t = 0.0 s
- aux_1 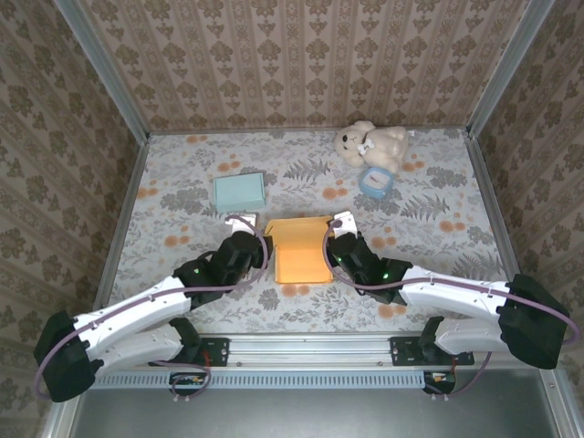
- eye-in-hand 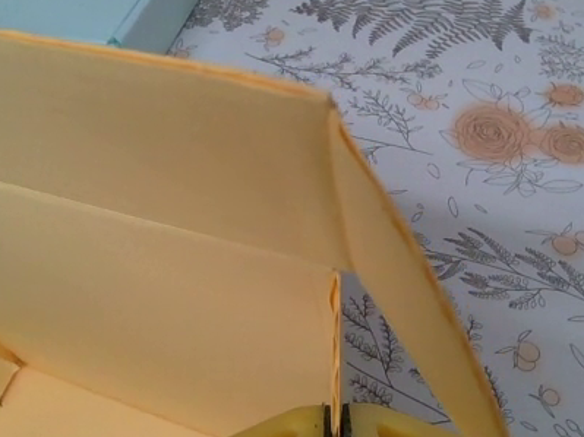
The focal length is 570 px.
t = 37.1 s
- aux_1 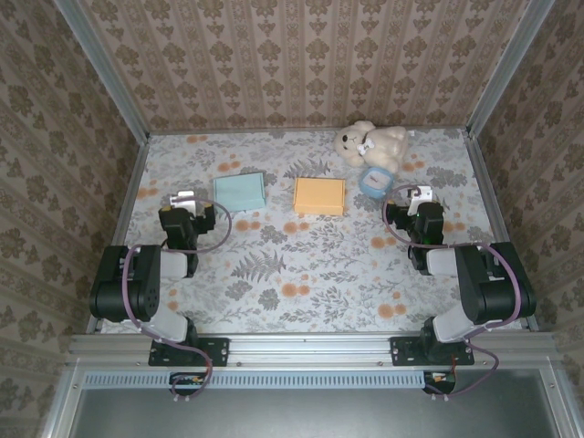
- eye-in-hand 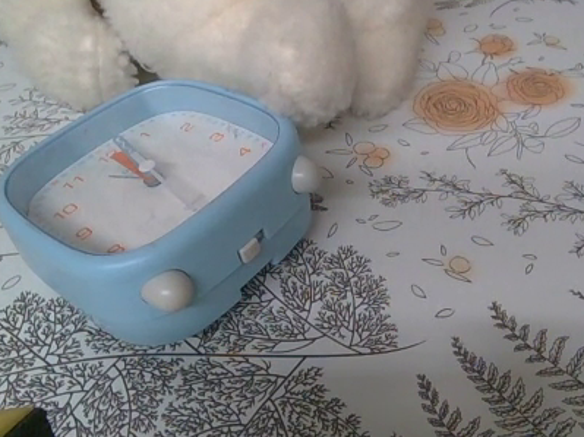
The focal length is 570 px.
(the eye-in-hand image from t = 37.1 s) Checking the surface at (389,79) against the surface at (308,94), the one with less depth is the surface at (308,94).
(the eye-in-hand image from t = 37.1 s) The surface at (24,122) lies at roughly 0.29 meters from the camera.
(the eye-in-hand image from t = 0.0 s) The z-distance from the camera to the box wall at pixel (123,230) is 0.10 meters.
